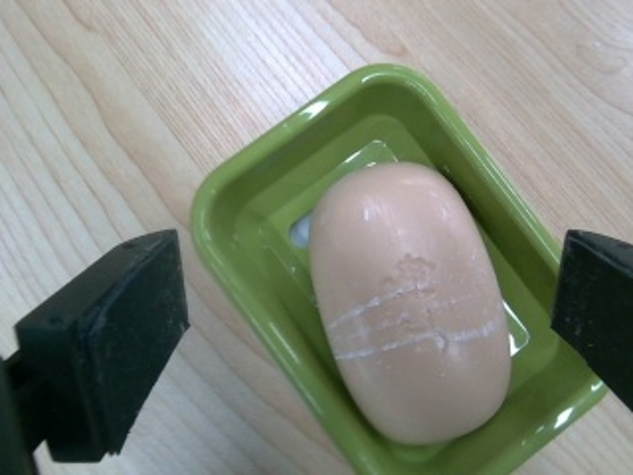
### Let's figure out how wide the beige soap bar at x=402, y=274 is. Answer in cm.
5.6 cm

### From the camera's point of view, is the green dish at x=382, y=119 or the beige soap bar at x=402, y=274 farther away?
That would be the green dish.

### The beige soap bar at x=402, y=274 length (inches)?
Around 3.5 in long.

